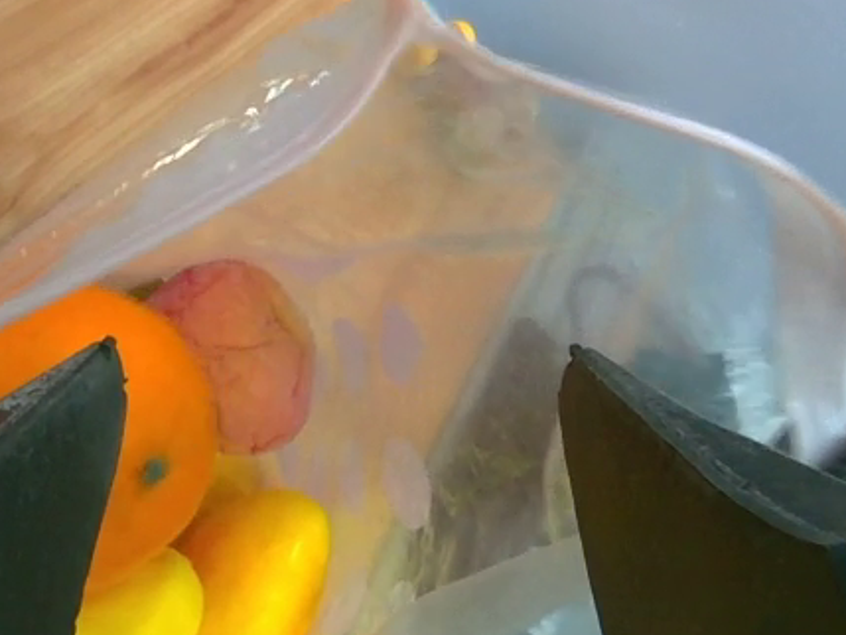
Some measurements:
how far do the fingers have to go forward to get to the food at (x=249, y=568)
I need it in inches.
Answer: 0.5 inches along the approach axis.
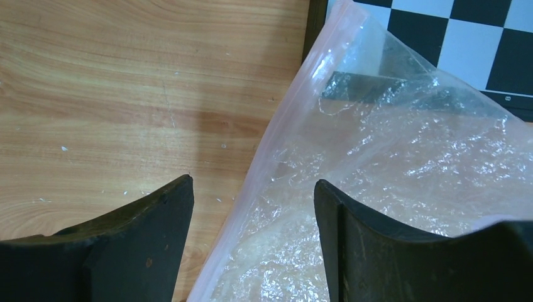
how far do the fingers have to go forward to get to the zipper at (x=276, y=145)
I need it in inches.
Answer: 1.5 inches along the approach axis.
